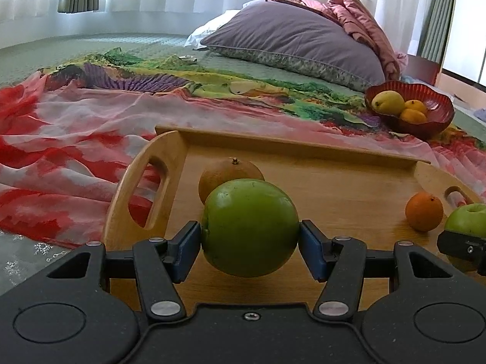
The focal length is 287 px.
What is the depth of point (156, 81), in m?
0.516
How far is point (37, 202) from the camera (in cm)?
18.4
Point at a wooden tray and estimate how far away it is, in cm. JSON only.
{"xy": [329, 191], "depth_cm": 28.2}
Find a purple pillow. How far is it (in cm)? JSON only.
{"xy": [291, 38], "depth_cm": 90.5}
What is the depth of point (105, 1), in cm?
137.0
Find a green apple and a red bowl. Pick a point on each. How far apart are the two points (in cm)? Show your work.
Green apple: at (250, 227), depth: about 13.1 cm
Red bowl: at (432, 106), depth: about 56.8 cm
Offset across the image: about 45.1 cm
Depth offset = 56.8 - 13.1 = 43.7 cm
Total distance = sqrt(offset across the image^2 + depth offset^2) = sqrt(45.1^2 + 43.7^2) = 62.8 cm
